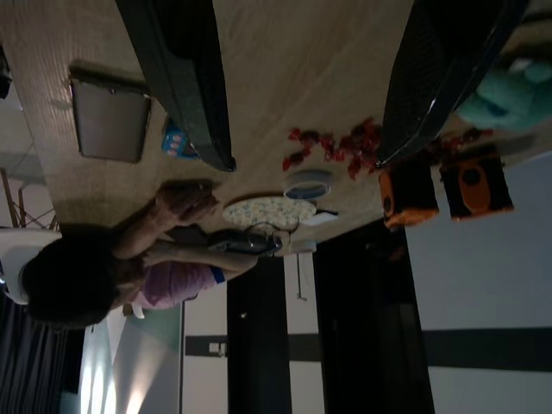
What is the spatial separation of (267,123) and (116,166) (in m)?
0.228

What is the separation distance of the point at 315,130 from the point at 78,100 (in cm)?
26.0

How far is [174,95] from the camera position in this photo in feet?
0.235

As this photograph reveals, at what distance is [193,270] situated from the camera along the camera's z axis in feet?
3.200

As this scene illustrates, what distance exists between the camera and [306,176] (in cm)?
53.8

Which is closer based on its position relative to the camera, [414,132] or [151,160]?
[414,132]

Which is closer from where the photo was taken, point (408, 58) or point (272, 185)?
point (408, 58)

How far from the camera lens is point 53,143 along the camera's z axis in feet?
1.350

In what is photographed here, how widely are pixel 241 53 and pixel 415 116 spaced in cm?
25.1

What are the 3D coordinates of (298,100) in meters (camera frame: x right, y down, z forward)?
(0.023, -0.118, 0.371)

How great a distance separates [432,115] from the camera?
80mm

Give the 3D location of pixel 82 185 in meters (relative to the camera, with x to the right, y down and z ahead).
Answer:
(-0.307, -0.038, 0.537)

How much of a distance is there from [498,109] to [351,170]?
21.0 cm

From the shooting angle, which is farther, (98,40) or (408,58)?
(98,40)

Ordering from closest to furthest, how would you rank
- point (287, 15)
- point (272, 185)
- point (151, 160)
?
point (287, 15), point (151, 160), point (272, 185)

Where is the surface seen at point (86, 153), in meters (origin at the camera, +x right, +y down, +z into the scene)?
(-0.238, -0.070, 0.426)

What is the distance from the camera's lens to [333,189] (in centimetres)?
62.4

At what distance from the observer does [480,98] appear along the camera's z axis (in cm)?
34.8

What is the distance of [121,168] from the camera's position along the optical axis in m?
0.488

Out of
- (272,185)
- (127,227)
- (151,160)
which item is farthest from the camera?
(127,227)

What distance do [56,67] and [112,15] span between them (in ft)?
0.279

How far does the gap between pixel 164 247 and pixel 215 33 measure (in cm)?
86.7

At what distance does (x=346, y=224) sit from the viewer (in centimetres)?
85.9
